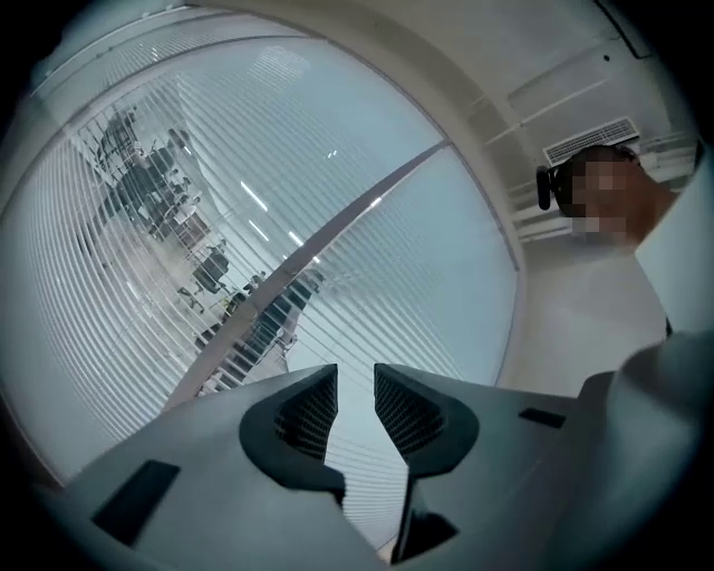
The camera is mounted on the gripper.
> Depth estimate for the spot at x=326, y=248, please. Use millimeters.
323 mm.
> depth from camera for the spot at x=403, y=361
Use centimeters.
38.8 cm.
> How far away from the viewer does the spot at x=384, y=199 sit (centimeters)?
40.5 cm.
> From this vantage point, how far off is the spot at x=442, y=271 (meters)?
0.484 m.
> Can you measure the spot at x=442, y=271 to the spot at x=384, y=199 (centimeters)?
27.6 cm.
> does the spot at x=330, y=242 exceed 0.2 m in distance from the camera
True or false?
True.
